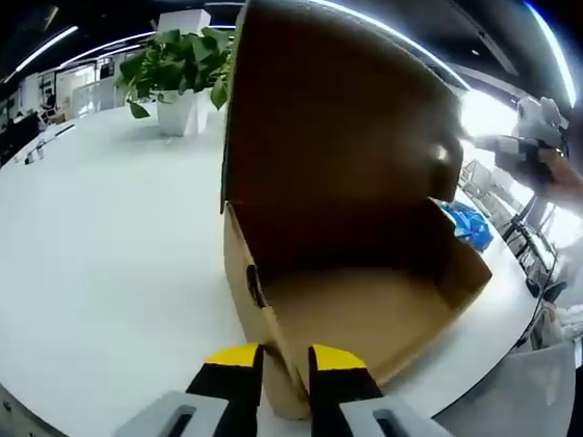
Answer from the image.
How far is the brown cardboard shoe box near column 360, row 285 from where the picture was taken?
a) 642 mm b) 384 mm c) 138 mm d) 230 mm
d) 230 mm
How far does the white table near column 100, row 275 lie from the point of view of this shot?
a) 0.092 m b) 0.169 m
b) 0.169 m
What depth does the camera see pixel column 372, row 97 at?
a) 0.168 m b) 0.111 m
a) 0.168 m
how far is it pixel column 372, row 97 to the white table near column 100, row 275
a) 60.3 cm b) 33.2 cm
b) 33.2 cm
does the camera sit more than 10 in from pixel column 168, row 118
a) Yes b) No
a) Yes
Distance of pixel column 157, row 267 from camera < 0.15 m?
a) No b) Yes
a) No
